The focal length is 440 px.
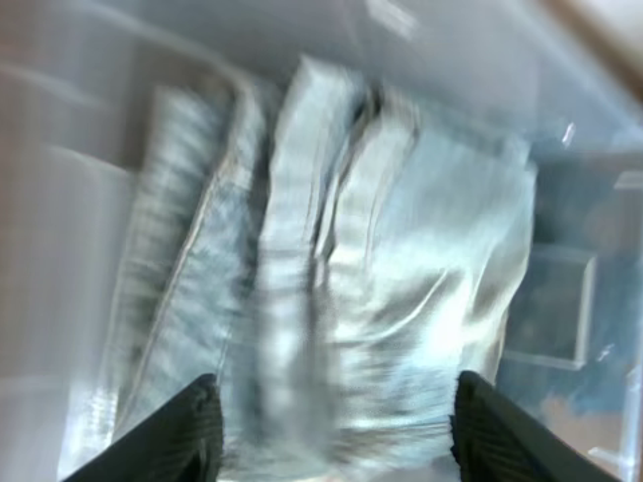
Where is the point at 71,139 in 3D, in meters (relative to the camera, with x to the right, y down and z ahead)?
(-0.108, -0.044, 0.192)

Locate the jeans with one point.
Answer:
(340, 255)

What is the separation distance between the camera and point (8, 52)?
7.03 inches

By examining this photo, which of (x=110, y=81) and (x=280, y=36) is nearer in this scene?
(x=110, y=81)

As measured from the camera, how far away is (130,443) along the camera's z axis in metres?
0.07

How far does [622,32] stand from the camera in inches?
21.98

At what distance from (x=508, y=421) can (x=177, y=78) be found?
0.21 meters

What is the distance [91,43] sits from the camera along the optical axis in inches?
7.60

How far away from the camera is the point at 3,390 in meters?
0.18

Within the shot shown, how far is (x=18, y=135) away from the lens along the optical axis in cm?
18.2

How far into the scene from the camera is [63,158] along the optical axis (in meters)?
0.19

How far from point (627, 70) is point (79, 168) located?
685 millimetres

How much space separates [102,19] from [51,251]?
104 mm

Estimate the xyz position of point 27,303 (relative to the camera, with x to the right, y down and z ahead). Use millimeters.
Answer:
(-123, 26, 186)

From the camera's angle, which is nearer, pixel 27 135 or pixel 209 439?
pixel 209 439

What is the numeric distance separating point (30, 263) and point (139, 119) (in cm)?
7.9

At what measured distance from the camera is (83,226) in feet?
0.65

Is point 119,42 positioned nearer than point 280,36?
Yes
